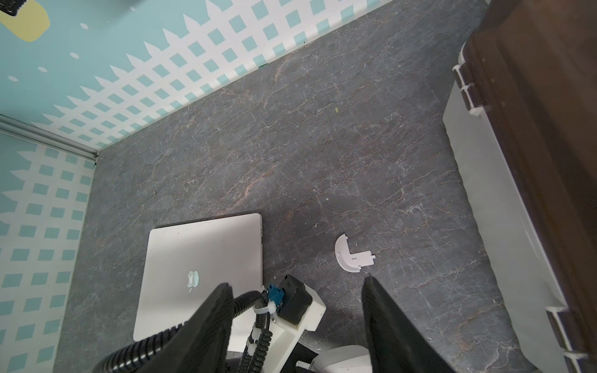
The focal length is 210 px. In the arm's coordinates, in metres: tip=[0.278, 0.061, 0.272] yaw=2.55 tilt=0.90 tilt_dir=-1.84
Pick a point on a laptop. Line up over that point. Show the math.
Laptop: pixel (200, 258)
Going straight down, the gripper lands at: (357, 279)
Offset right in the picture ≈ -0.312 m
Offset up in the picture ≈ 0.030 m
Picture right, in the arm's axes = (cos(yaw), sin(yaw)) = (cos(2.55), sin(2.55)) = (-0.830, 0.558)
Picture up, in the arm's axes = (-sin(yaw), cos(yaw)) = (-0.558, -0.830)
Move = offset right × picture right + offset up × picture up = -0.312 × (-0.830, 0.558) + 0.030 × (-0.558, -0.830) = (0.242, -0.199) m
Goal = tip + move = (0.278, 0.061) + (0.242, -0.199) = (0.520, -0.138) m
Distance to move = √(0.242² + (-0.199)²) = 0.313 m
Lined up before moving (within 0.02 m)? 0.313 ≥ 0.02, so no
